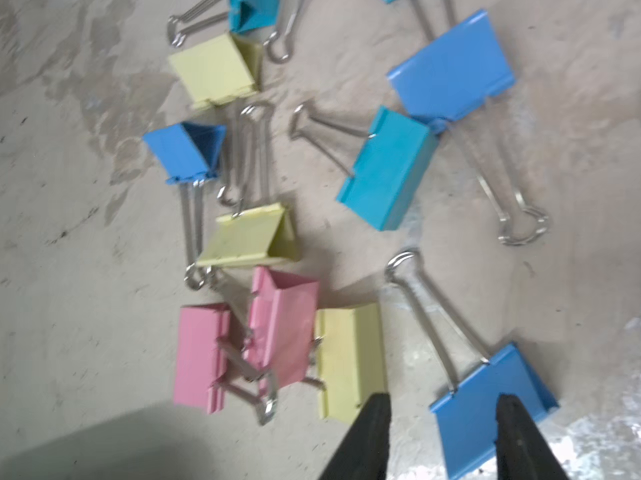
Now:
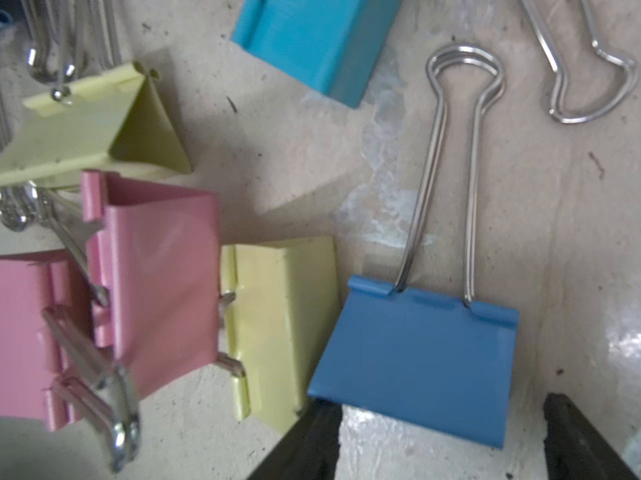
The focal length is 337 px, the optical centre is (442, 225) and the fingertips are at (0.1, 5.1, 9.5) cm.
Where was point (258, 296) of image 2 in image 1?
[335, 338]
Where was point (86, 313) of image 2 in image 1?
[239, 342]
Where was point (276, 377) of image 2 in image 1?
[342, 388]
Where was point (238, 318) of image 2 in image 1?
[323, 352]
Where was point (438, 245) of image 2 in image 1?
[439, 312]
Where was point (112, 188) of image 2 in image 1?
[274, 278]
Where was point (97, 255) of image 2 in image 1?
[252, 310]
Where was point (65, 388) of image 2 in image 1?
[225, 384]
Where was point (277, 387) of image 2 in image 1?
[343, 394]
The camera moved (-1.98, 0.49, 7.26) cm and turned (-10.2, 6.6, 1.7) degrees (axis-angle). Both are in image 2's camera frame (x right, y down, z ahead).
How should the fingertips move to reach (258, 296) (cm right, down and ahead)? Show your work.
Match in image 1: (335, 338)
Lens distortion: small
Without the rotation = (335, 338) rotated by (10.2, -6.6, -1.7) degrees = (299, 281)
Disparity in x = 299 − 258 = 41 px
Pixels from centre = 299 − 442 = -143 px
Depth = (focal length × move right − pixels from centre × move ahead) ÷ disparity = (337 × (-1.98) − (-143) × 7.26) ÷ 41 = (-667.26 − (-1038.18)) ÷ 41 = 370.92 ÷ 41 = 9.0 cm
Right of the camera = (x − centre x) × depth ÷ focal length = (258 − 442) × 9.0 ÷ 337 = -4.9 cm
Down from the camera = (y − centre y) × depth ÷ focal length = (296 − 225) × 9.0 ÷ 337 = 1.9 cm
From the fingertips = (right, down, depth) − fingertips = (-4.9, 1.9, 9.0) − (0.1, 5.1, 9.5) = (-5.0, -3.2, -0.5) cm
Would closing now pinch that exact spot? no
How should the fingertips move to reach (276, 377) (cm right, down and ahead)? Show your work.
Match in image 1: (342, 388)
Lens distortion: small, but non-square pixels can throw off triangulation
Depth ≈ 9.6 cm
Right of the camera ≈ -4.8 cm
Down from the camera ≈ 4.1 cm
From the fingertips = (right, down, depth) − fingertips = (-4.8, 4.1, 9.6) − (0.1, 5.1, 9.5) = (-4.9, -1.0, 0.1) cm
Would closing now pinch that exact spot? maybe
